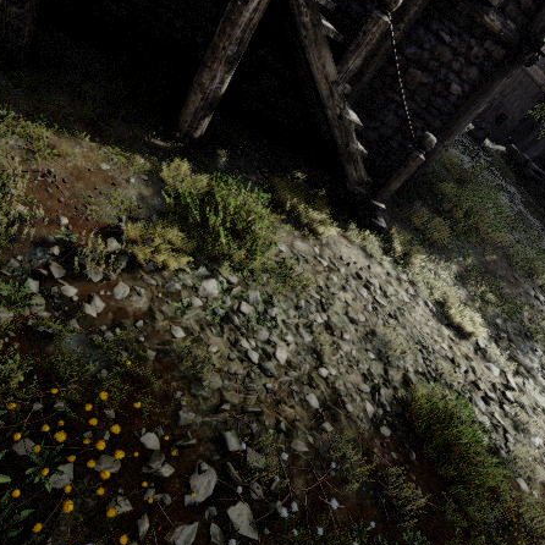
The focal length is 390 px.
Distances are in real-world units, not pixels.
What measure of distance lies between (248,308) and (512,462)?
3.79 meters

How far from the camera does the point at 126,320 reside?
10.7ft

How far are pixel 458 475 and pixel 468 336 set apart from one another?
2982 mm

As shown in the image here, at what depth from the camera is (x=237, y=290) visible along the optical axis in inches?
165

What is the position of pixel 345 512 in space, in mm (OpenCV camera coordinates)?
(581, 1934, 3212)

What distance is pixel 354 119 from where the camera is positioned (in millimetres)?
5854

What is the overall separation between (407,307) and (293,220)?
2230mm

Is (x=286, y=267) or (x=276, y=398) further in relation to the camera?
(x=286, y=267)

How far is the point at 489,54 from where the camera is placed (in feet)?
24.7

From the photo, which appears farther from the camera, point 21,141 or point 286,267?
point 286,267

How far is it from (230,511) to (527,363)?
6671 millimetres

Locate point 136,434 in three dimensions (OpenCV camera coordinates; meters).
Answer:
(-0.94, 1.11, 2.68)

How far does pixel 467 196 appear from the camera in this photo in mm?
9639

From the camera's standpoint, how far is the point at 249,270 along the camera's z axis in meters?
4.62

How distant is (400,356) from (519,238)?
28.4ft

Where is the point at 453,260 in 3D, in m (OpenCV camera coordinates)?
(3.80, -0.25, 8.37)

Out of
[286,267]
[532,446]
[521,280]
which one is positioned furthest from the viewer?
[521,280]

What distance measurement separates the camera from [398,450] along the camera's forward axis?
13.1 feet

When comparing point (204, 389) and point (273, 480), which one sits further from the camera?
point (204, 389)

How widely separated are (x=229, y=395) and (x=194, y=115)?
12.9ft

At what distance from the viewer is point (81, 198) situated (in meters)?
3.89

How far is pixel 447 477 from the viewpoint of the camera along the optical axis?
13.3 feet

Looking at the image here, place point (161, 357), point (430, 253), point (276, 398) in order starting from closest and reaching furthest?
point (161, 357) → point (276, 398) → point (430, 253)
